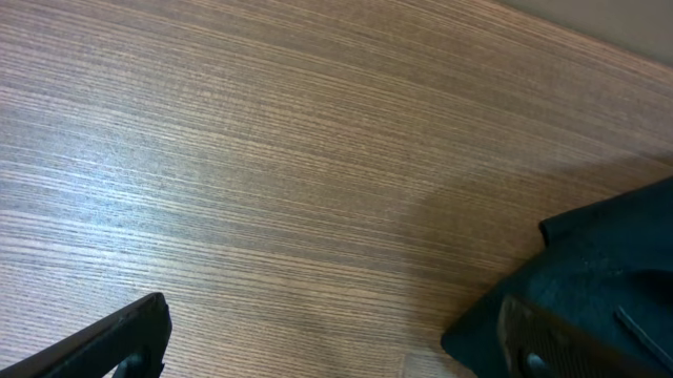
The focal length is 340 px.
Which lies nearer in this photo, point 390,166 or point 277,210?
point 277,210

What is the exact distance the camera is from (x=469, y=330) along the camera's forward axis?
206 mm

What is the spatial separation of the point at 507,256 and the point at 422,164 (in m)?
0.088

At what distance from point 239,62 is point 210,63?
1.8 centimetres

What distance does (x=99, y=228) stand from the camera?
194 mm

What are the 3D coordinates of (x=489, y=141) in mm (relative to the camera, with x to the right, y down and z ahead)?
(114, -36, 254)

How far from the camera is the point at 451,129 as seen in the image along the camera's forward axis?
0.250 m

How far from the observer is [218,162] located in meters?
0.214

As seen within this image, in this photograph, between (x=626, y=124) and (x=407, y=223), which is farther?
(x=626, y=124)

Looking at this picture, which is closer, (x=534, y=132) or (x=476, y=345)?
(x=476, y=345)

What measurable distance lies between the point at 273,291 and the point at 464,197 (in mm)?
144

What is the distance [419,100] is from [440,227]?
0.307 feet

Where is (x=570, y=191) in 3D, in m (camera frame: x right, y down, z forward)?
(0.179, 0.002, 0.258)

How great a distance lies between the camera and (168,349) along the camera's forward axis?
0.188 m

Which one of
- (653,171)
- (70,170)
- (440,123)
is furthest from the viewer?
(653,171)

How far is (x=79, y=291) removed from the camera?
0.611 ft

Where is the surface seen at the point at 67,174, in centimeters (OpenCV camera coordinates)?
(-15.7, -0.9, 19.7)

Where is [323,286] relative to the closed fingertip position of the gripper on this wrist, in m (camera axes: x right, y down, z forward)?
(-0.007, 0.026, 0.115)

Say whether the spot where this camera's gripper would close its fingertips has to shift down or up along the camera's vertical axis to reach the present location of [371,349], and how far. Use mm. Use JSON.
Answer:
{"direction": "down", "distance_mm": 64}

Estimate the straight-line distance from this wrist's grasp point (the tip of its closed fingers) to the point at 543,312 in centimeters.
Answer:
5.2

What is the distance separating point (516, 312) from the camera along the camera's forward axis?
0.086 metres

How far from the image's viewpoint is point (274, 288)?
205mm

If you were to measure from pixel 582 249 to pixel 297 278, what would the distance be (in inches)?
7.06

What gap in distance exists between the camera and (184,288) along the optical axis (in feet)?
0.644

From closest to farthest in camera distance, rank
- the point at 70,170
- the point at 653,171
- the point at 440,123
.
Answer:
the point at 70,170, the point at 440,123, the point at 653,171

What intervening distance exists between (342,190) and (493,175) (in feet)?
0.374

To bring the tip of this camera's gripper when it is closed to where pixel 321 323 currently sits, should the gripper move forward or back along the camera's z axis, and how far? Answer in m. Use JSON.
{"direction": "forward", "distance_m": 0.111}
